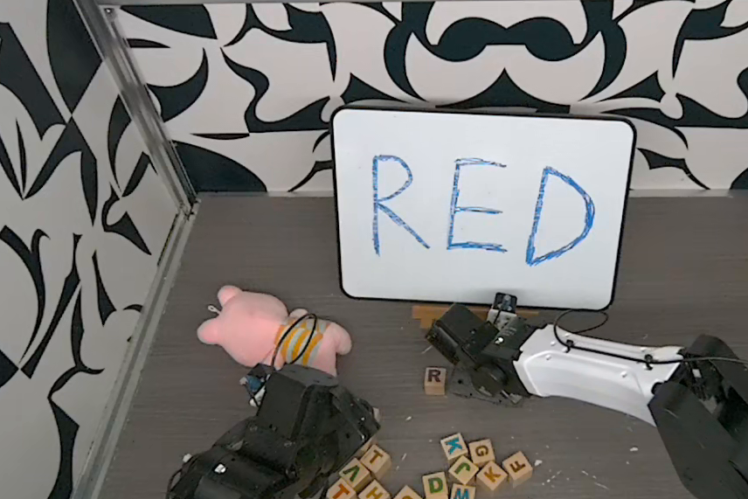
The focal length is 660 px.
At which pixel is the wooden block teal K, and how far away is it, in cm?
(453, 445), 89.8 cm
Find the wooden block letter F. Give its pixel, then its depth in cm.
(517, 466), 87.8 cm
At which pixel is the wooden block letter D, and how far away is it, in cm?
(436, 486), 86.2 cm
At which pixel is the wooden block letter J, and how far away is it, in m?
(462, 470), 0.877 m
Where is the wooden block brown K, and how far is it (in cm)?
(492, 474), 87.2 cm
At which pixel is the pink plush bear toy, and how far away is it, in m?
(249, 322), 0.957 m
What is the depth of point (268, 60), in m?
1.05
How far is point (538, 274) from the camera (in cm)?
98.5
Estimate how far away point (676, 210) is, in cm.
124.4
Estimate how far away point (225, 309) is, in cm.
98.5
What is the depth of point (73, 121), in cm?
93.6
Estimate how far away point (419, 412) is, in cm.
96.7
